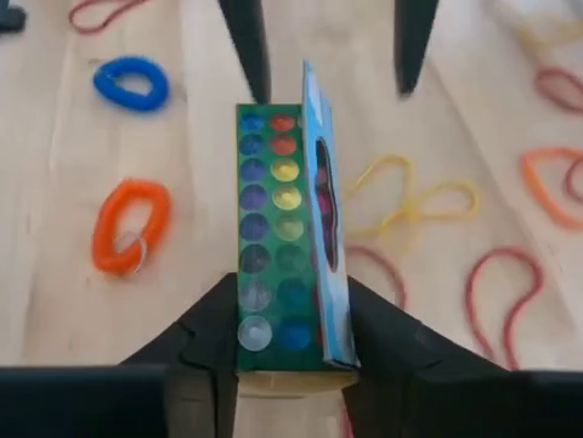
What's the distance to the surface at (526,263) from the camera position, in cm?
Roughly 22.7 cm
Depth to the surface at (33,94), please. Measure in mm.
Roughly 271 mm
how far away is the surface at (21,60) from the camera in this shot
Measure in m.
Roughly 0.288 m
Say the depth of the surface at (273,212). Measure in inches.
Roughly 3.7 in
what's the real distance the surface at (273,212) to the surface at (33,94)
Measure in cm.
Roughly 27.2 cm
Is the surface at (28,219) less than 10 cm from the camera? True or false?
False
